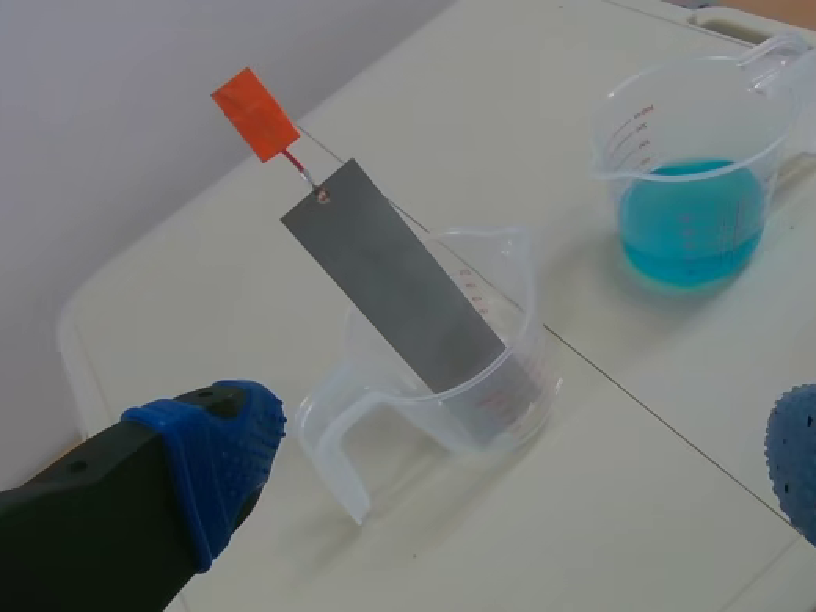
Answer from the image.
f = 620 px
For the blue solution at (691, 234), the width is 7.2 cm.
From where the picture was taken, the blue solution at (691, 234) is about 31.9 cm away.
